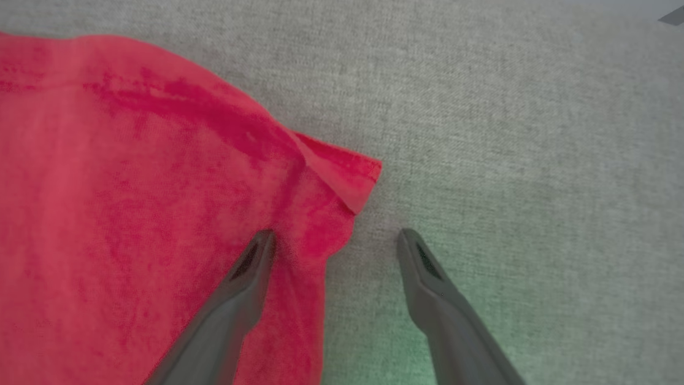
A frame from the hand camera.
Distance of the surface at <543, 348> from the lens?
Answer:
About 12.8 cm.
How far off is the surface at <348, 342> from whoever took this picture?
Answer:
Approximately 11.7 cm.
The surface at <402, 112> is how far from the camera?
Answer:
13.1 cm, roughly.
From the camera, how far is the surface at <576, 140>?
Answer:
Roughly 13.9 cm.
Give me the range from the camera to the surface at <518, 18>.
Answer:
The camera is 14.3 cm from the surface at <518, 18>.
In the actual world, the surface at <500, 128> is how far from the surface at <402, 112>?
Answer:
Estimated: 4.3 cm.
